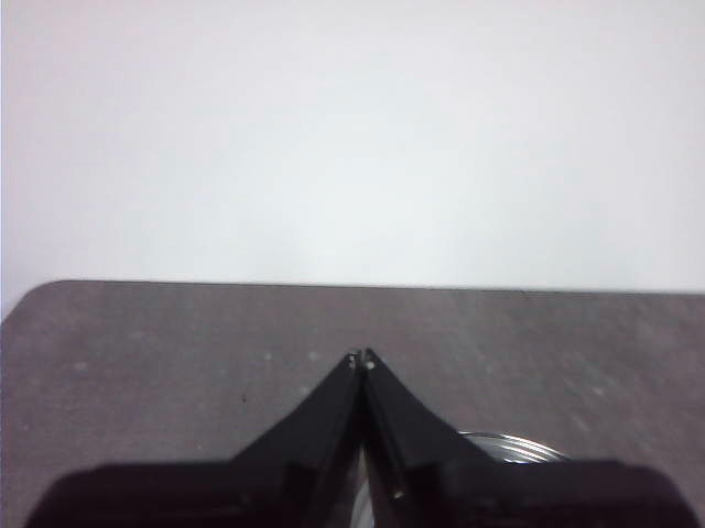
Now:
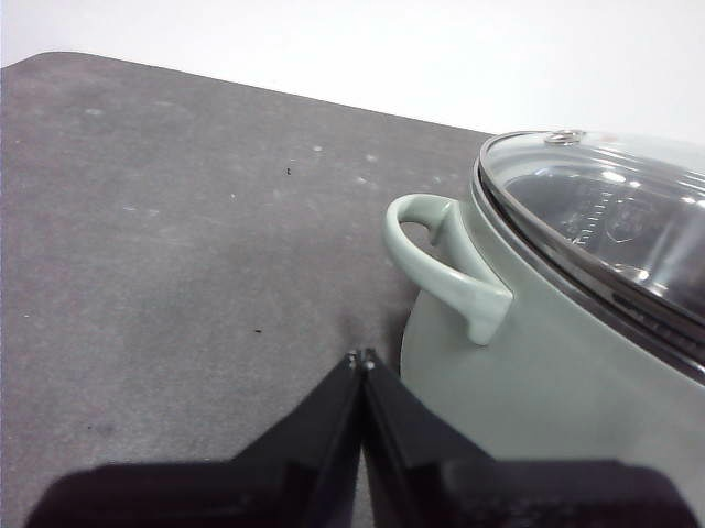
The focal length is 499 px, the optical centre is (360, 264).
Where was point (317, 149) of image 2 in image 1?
[268, 356]
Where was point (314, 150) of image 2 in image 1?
[265, 359]
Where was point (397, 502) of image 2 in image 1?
on the gripper
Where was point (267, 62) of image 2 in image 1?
[219, 259]
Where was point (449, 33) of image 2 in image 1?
[369, 216]
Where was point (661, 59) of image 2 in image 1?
[547, 209]
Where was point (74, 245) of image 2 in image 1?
out of view
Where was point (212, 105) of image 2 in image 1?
[176, 322]
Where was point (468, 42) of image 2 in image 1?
[385, 220]
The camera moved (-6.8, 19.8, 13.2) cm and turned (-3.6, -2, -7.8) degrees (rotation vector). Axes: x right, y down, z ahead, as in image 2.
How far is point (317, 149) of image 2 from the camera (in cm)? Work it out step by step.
In image 1: (268, 356)
Lens distortion: small
Without the rotation = (268, 356) rotated by (3.6, 2, 7.8) degrees = (277, 312)
Shift in y = 312 - 149 = 163 px
Pixels from centre = 312 - 264 = 48 px
Depth = (focal length * move down - pixels from centre * move ahead) / shift = (499 * 19.8 - 48 * 13.2) / 163 = (9880.2 - 633.6) / 163 = 9246.6 / 163 = 56.7 cm
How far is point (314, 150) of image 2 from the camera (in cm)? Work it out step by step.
In image 1: (265, 359)
Lens distortion: small
Without the rotation = (265, 359) rotated by (3.6, 2, 7.8) degrees = (274, 314)
Shift in y = 314 - 150 = 164 px
Pixels from centre = 314 - 264 = 50 px
Depth = (focal length * move down - pixels from centre * move ahead) / shift = (499 * 19.8 - 50 * 13.2) / 164 = (9880.2 - 660) / 164 = 9220.2 / 164 = 56.2 cm
